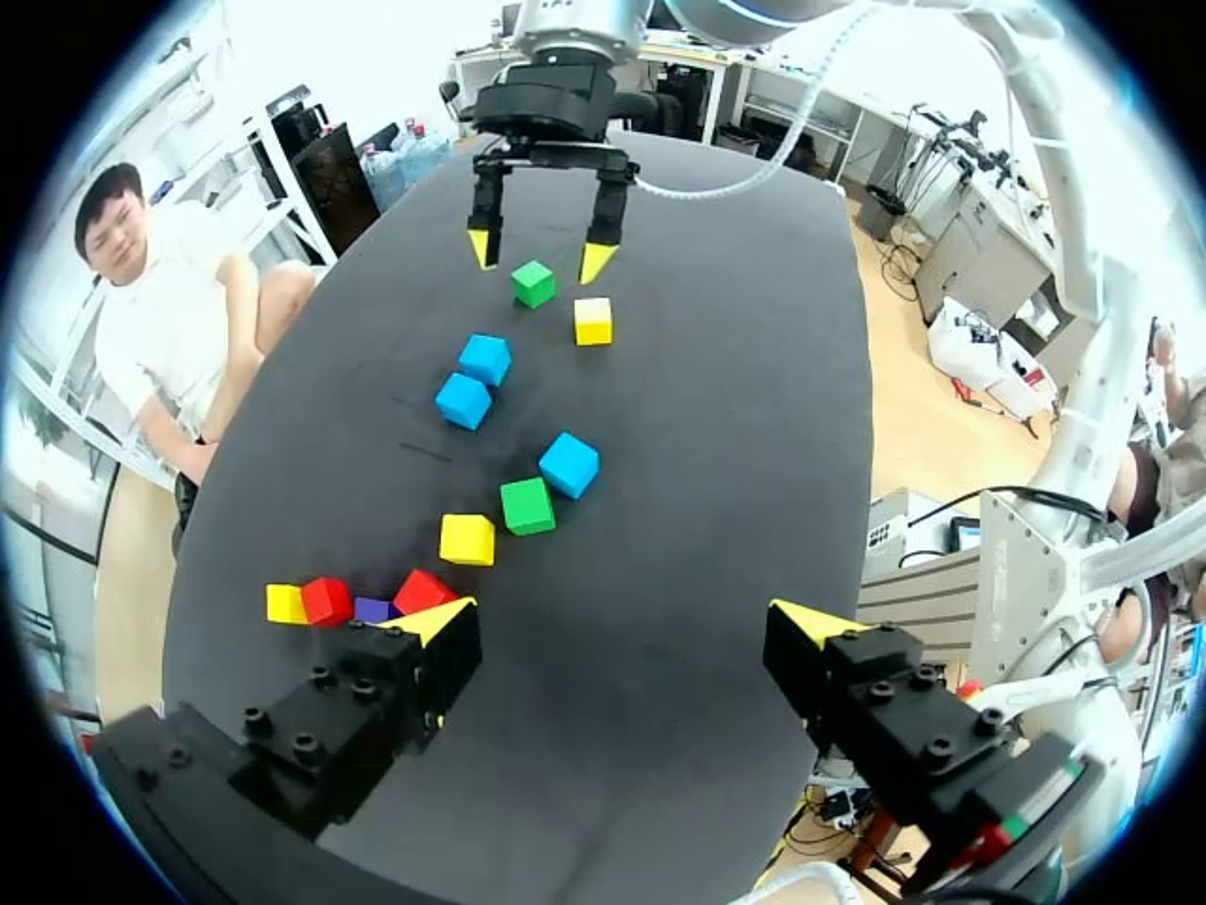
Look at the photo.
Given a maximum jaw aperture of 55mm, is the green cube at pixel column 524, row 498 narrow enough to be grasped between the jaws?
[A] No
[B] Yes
B

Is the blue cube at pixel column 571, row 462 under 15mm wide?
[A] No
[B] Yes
A

